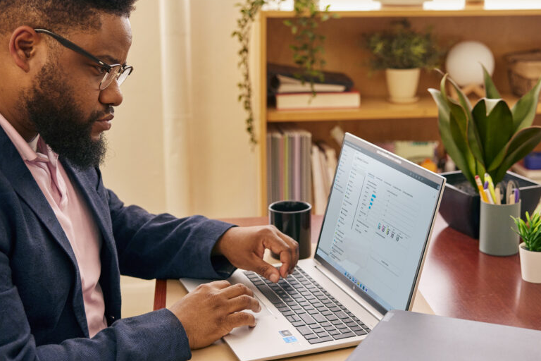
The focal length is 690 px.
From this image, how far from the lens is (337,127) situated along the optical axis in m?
2.75

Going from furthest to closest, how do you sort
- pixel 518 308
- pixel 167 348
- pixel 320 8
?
pixel 320 8 > pixel 518 308 > pixel 167 348

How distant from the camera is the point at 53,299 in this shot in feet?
3.59

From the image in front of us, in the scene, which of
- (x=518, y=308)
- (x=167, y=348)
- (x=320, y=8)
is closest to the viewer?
(x=167, y=348)

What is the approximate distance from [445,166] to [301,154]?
0.58 meters

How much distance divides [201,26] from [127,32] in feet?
5.07

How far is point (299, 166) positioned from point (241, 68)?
18.0 inches

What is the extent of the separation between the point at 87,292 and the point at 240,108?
5.14 feet

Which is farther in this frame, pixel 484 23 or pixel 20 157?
pixel 484 23

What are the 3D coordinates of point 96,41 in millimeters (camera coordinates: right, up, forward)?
(-278, 222, 1104)

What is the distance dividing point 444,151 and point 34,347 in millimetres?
2174

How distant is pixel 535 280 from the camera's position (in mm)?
1334

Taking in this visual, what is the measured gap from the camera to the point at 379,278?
1.15 m

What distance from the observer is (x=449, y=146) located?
1601mm

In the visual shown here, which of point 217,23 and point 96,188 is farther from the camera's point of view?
point 217,23

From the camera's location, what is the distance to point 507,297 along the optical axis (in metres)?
1.27

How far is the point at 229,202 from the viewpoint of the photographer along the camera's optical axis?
2875mm

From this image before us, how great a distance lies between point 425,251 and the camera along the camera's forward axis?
1.04m

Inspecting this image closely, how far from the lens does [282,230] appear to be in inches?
56.7

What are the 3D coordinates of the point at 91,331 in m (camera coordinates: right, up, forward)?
(-0.33, -0.28, 1.29)

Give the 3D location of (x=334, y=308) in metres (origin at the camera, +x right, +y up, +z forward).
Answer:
(0.11, -0.22, 1.19)

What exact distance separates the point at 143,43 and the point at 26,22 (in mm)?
1568

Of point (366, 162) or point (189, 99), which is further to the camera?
point (189, 99)
